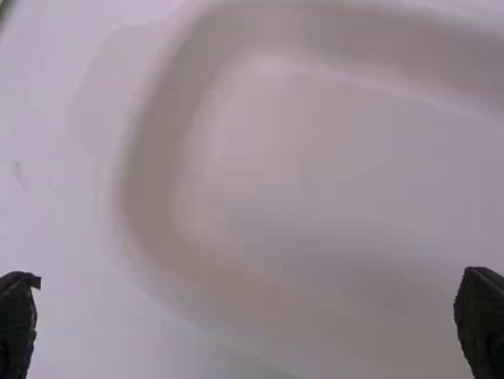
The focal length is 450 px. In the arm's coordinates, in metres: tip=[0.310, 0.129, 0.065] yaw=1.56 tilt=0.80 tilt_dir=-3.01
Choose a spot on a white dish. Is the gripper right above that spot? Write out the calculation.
White dish: pixel (335, 173)
Going straight down, the gripper lands at: (284, 292)
Gap right in the picture: about 0.025 m
Gap up in the picture: about 0.050 m
Picture right, in the arm's axes = (cos(yaw), sin(yaw)) = (cos(1.56), sin(1.56)) = (0.011, 1.000)
Picture up, in the arm's axes = (-sin(yaw), cos(yaw)) = (-1.000, 0.011)
Move = gap right * picture right + gap up * picture up = 0.025 * (0.011, 1.000) + 0.050 * (-1.000, 0.011) = (-0.050, 0.026) m
Goal = tip + move = (0.310, 0.129) + (-0.050, 0.026) = (0.260, 0.155) m
Distance to move = sqrt((-0.050)^2 + 0.026^2) = 0.056 m
Lined up (within 0.02 m)? 0.056 >= 0.02, so no
